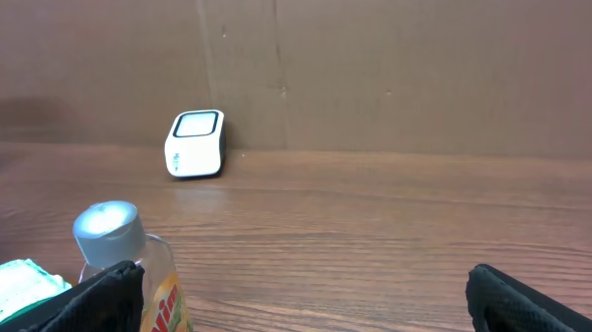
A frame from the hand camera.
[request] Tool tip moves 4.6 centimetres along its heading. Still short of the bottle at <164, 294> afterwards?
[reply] yes
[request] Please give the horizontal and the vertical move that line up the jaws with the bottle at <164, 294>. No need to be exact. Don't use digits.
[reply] left: nine centimetres; down: eight centimetres
